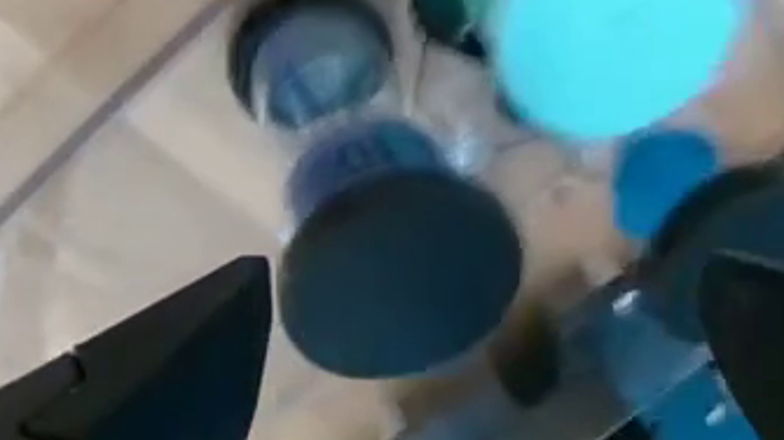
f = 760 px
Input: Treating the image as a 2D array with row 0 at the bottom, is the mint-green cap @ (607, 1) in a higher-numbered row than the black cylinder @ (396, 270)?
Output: yes
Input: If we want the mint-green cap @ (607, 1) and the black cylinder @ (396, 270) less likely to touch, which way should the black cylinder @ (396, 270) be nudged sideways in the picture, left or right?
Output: left
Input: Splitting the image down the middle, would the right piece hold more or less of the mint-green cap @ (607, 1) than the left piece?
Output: more
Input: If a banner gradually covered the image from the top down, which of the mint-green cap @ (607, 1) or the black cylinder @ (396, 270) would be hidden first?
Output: the mint-green cap
